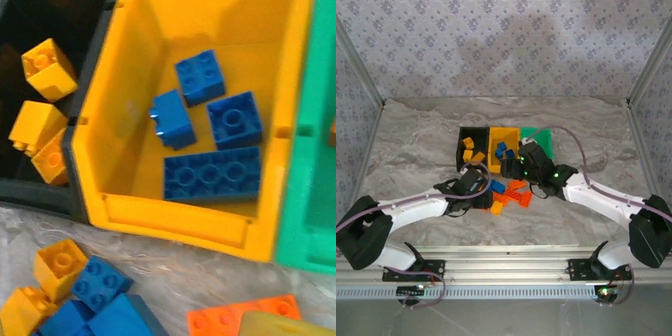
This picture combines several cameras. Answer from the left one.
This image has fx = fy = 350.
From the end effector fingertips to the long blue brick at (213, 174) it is 16.1 cm.
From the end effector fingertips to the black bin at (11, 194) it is 21.2 cm.
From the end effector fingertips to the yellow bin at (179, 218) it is 12.7 cm.
